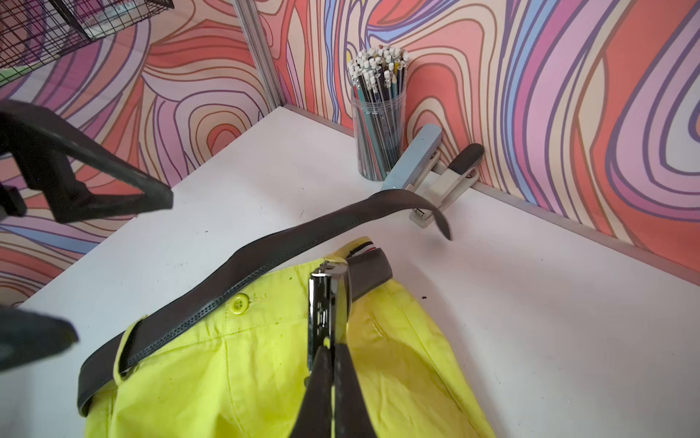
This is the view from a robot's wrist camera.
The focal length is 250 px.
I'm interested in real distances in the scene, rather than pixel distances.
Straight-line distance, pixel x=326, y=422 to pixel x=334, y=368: 16 millimetres.
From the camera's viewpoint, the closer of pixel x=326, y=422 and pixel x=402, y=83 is pixel x=326, y=422.
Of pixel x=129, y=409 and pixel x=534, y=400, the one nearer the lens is pixel x=129, y=409.
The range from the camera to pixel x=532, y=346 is 295 millimetres.
